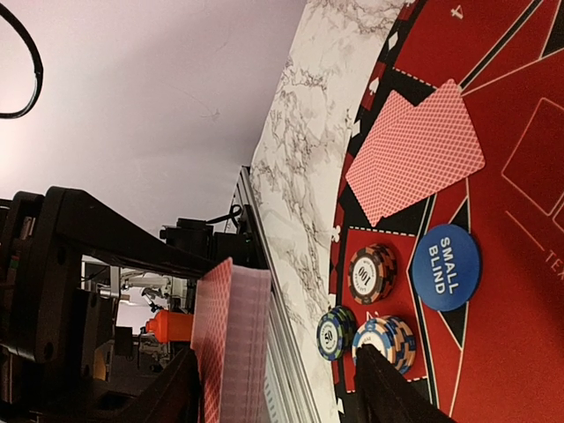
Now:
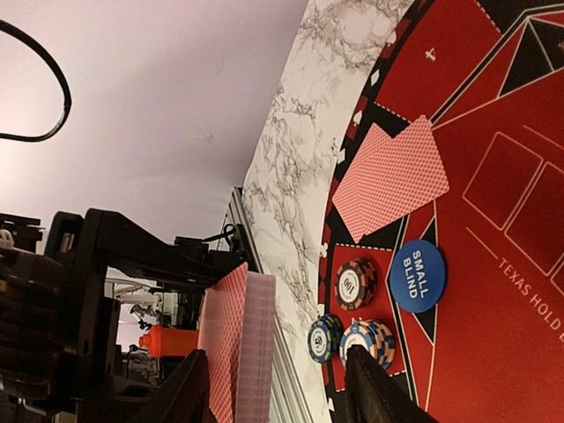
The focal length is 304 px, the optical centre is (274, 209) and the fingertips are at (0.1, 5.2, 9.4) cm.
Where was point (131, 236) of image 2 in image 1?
[99, 219]
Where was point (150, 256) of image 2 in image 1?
[123, 244]
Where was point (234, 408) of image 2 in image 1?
out of view
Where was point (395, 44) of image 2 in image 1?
[415, 4]
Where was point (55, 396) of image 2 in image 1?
[18, 405]
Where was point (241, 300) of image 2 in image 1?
[227, 300]
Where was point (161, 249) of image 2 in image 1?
[137, 235]
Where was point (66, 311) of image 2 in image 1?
[22, 310]
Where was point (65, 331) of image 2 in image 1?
[20, 334]
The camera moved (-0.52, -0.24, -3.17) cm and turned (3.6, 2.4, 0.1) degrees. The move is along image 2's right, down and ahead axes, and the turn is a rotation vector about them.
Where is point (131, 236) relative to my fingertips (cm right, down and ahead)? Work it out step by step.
Match in image 1: (99, 219)
Lens distortion: too large to triangulate
Depth ~ 13.3 cm
Right of the camera ~ -6.8 cm
Down from the camera ~ 1.3 cm
From the fingertips = (right, down, depth) - fingertips = (-6.8, 1.3, 13.3) - (0.1, 5.2, 9.4) = (-6.9, -3.9, 3.9) cm
If I closed now, would that point be between the fingertips? no
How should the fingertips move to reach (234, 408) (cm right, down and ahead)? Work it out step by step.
Match in image 1: out of view, so can't triangulate
Depth ~ 9.4 cm
Right of the camera ~ -1.5 cm
Down from the camera ~ 7.3 cm
From the fingertips = (right, down, depth) - fingertips = (-1.5, 7.3, 9.4) - (0.1, 5.2, 9.4) = (-1.6, 2.1, 0.0) cm
If I closed now, would that point be between the fingertips? no
